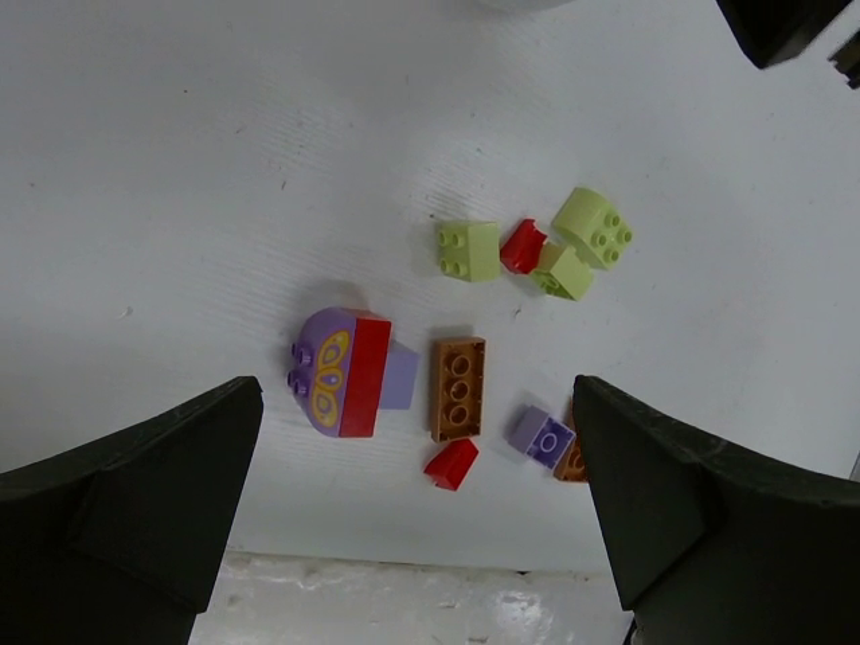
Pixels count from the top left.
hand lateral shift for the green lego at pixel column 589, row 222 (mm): right by 105
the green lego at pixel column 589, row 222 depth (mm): 334
